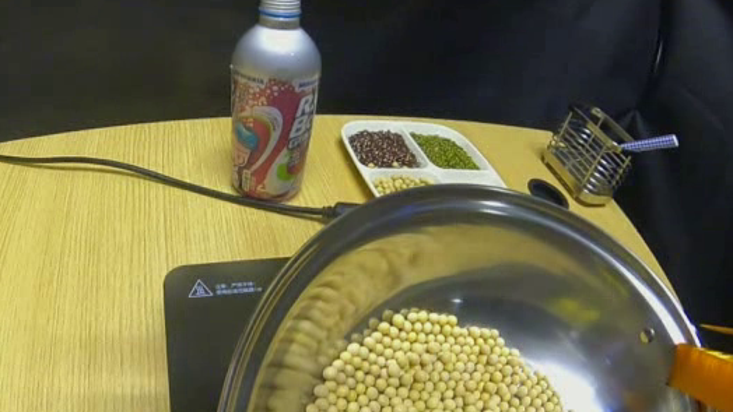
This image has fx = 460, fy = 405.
what depth is point (x=413, y=55) at
Answer in centimeters. Answer in a sentence.
The camera is 61.9 centimeters from point (x=413, y=55).
how far is the drink bottle near (x=276, y=98) from the black induction cooktop near (x=214, y=300) in real life
Answer in centimeters. Tell me briefly.
About 16.9 centimeters apart.
Is the drink bottle near (x=276, y=98) at a shallower depth than the black induction cooktop near (x=214, y=300)?
no
how far away is point (x=2, y=166) from the camera in this shot
Answer in centimeters. Tell me briefly.
Close to 33.4 centimeters.
Please determine how far apart point (x=458, y=11) and the steel pot near (x=550, y=257) are. Answer in centimeters. Tell me briefly.
Approximately 50.4 centimeters.
